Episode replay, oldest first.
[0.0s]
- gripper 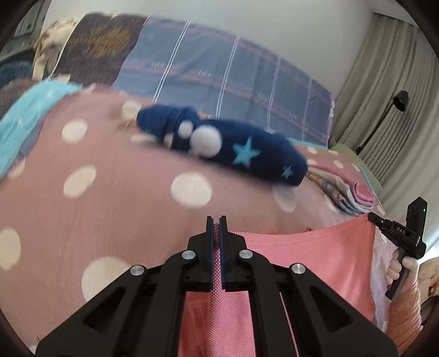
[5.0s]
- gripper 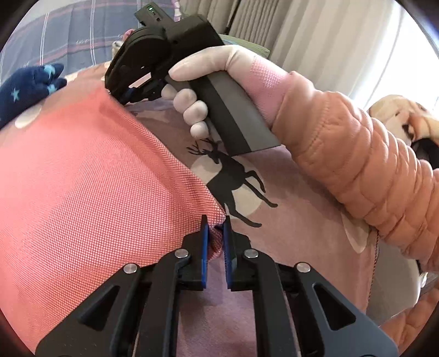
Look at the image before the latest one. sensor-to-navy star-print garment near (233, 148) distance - 31.0 cm
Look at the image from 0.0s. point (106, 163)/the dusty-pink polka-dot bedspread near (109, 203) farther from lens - Point (106, 163)
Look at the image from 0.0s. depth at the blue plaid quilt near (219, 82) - 77.3 cm
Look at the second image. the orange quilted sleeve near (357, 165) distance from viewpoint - 11.6 cm
